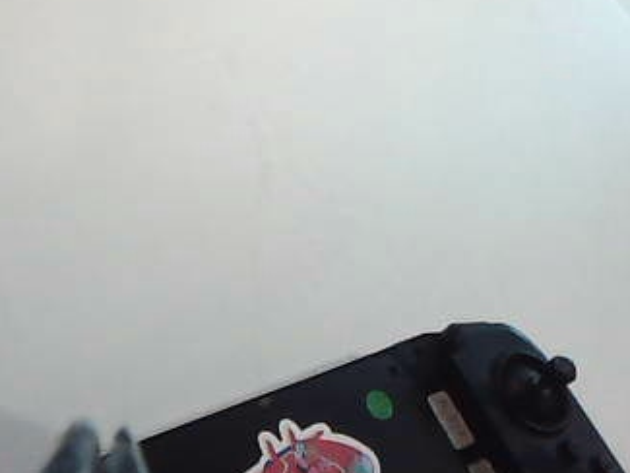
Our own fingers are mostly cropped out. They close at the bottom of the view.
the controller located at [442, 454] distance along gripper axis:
14.8 cm
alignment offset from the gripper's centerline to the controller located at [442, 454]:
right: 9.8 cm; down: 17.4 cm
